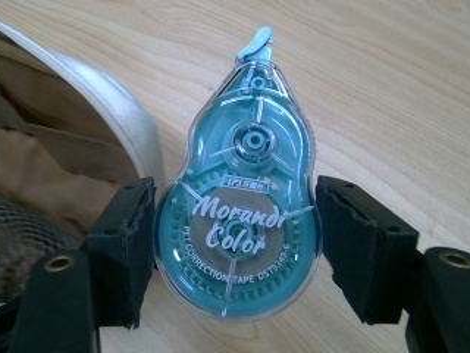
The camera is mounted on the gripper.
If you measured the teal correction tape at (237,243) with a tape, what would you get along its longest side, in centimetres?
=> 6.4 centimetres.
